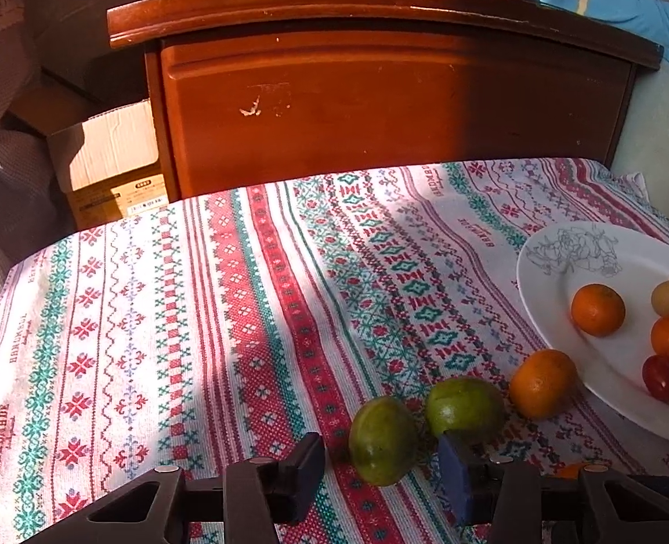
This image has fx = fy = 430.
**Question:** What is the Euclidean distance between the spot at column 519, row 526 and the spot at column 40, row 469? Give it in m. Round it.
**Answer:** 0.20 m

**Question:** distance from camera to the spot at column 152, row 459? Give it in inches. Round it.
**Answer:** 6 in

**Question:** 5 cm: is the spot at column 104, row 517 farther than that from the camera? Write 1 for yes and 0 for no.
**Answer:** 1

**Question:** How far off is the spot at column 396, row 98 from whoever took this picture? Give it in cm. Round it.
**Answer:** 33 cm

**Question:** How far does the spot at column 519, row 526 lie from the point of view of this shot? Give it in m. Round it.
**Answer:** 0.06 m

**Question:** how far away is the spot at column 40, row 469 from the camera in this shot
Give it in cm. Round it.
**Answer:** 15 cm

